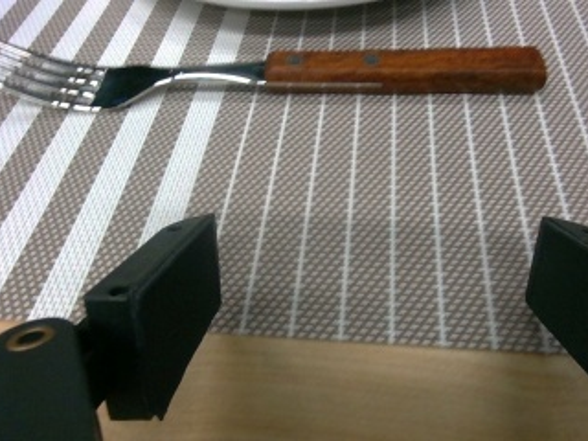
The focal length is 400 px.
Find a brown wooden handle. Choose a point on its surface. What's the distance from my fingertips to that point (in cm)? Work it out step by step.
Where the fingertips would meet: at (365, 250), depth ≈ 11.2 cm
Brown wooden handle: at (495, 68), depth ≈ 13.6 cm
Ahead = object depth − fingertip depth = 13.6 − 11.2 = 2.4 cm
Right of the fingertips ≈ 4.7 cm
Down from the fingertips ≈ -6.1 cm
Distance = √(ahead² + right² + down²) = √(2.4² + 4.7² + (-6.1)²) = 8.1 cm
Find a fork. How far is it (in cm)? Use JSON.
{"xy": [65, 85], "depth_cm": 15.2}
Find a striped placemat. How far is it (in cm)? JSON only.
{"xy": [379, 197], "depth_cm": 12.2}
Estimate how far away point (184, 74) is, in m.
0.15
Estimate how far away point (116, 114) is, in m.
0.14
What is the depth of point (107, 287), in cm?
6.2
